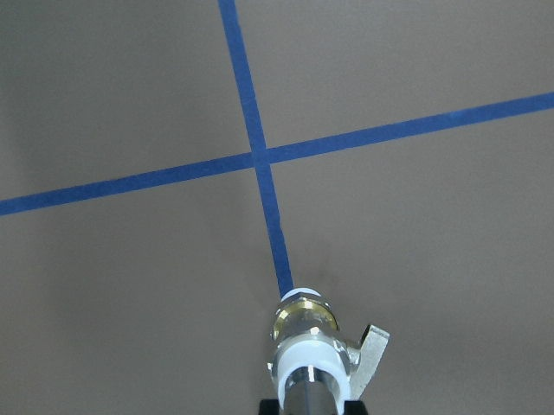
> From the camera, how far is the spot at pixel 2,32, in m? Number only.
0.25
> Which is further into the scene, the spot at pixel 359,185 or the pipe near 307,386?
spot at pixel 359,185
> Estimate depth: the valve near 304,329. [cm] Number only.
20
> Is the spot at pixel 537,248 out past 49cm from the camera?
no
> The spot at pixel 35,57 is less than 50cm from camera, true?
yes
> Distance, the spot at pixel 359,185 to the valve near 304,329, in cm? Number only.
10
